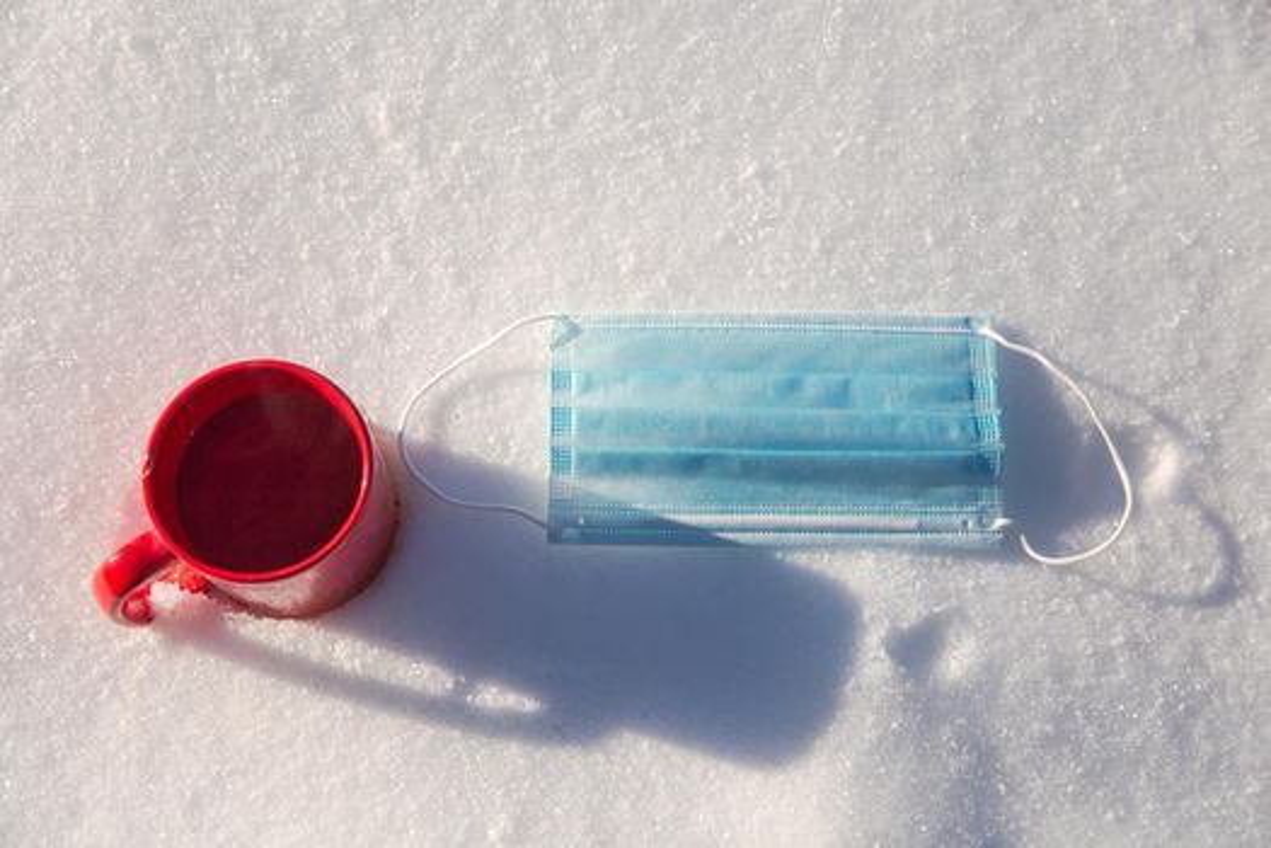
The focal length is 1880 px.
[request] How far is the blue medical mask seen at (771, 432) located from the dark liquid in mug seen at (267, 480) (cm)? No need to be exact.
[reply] 19 centimetres.
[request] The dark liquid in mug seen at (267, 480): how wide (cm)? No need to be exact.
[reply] 7 centimetres.
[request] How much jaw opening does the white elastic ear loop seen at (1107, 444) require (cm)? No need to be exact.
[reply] 5 centimetres.
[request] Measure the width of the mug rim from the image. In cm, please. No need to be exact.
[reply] 8 centimetres.
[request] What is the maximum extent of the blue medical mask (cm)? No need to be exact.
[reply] 27 centimetres.
